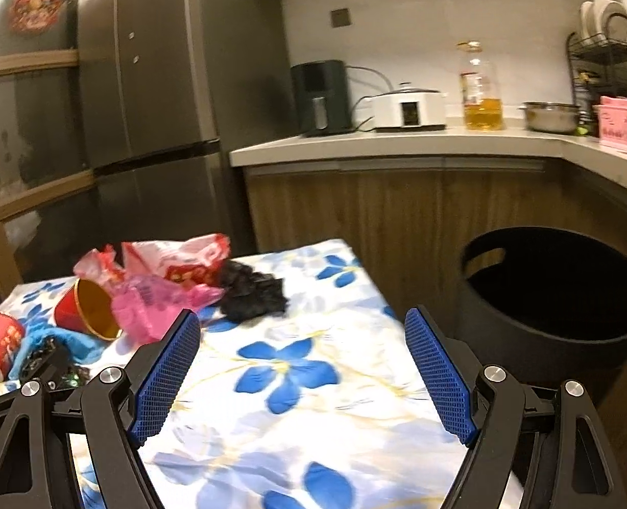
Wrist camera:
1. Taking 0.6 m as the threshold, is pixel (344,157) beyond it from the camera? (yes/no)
yes
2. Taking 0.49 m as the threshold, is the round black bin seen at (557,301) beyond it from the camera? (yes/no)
no
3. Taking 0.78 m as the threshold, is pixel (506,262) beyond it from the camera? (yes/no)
no
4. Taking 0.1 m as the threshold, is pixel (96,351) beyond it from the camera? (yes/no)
yes
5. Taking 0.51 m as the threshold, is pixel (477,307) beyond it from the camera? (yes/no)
no
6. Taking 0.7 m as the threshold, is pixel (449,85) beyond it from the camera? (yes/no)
yes
